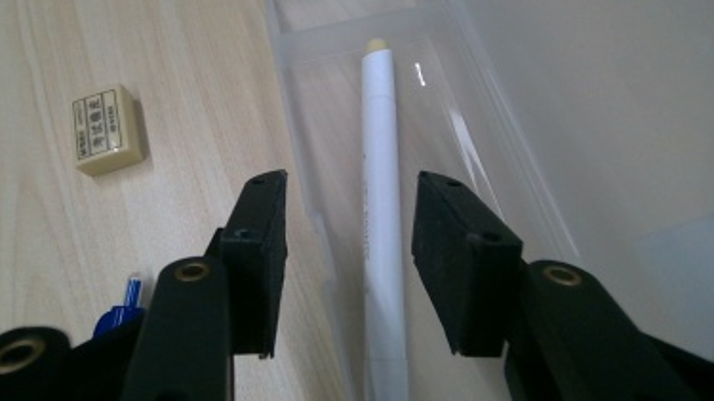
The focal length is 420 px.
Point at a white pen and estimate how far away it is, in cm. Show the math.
Position in the image: (385, 320)
Endpoints: (365, 219), (399, 219)
Size in pixels = 399 − 365 = 34 px
Actual size ≈ 1.1 cm
Depth = focal length × actual size ÷ size in pixels = 420 × 1.1 ÷ 34 = 13.6 cm
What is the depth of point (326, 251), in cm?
14.9
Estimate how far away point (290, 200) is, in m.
0.157
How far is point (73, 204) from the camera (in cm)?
16.3
